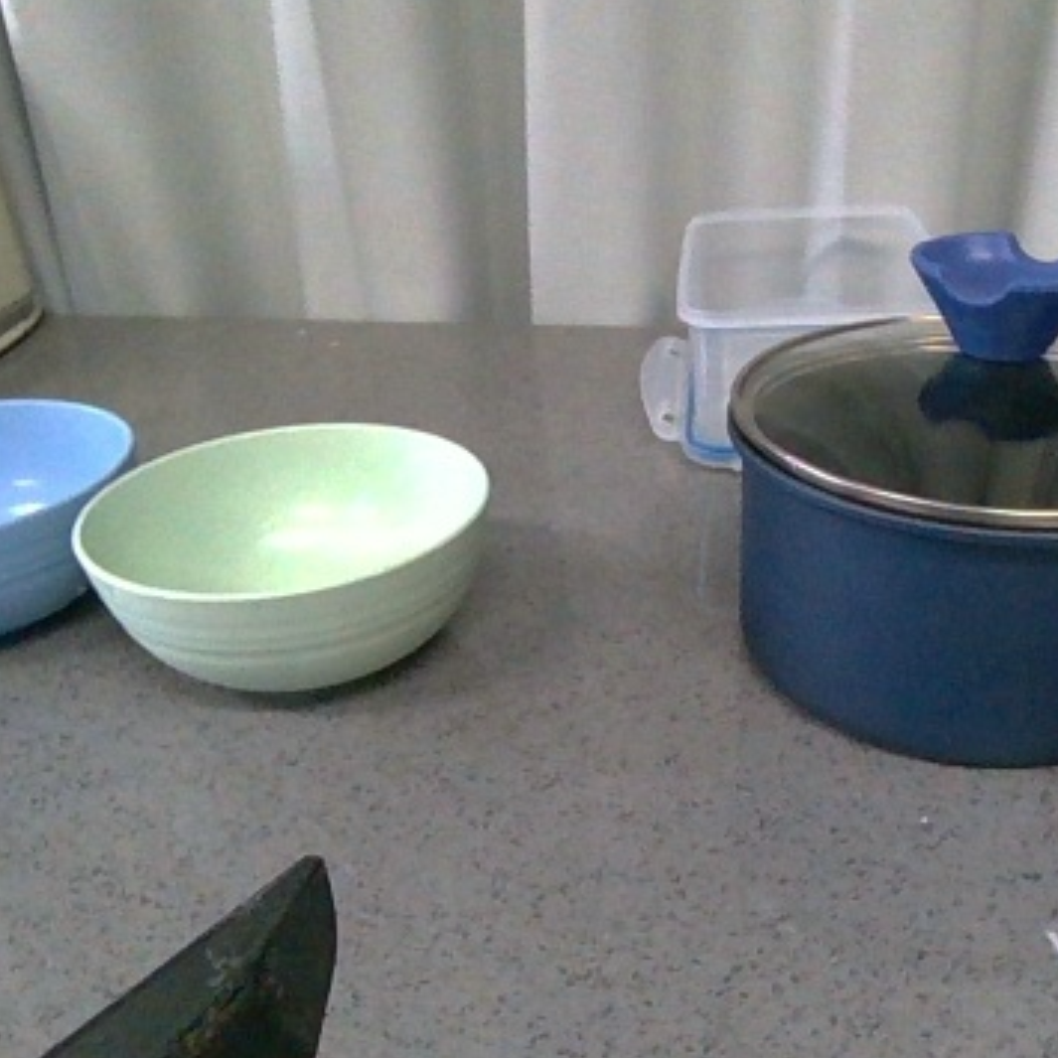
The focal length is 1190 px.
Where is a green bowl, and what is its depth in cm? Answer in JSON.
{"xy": [287, 558], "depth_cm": 44.9}
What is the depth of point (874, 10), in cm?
64.0
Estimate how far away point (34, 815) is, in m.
0.34
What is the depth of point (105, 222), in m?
0.73
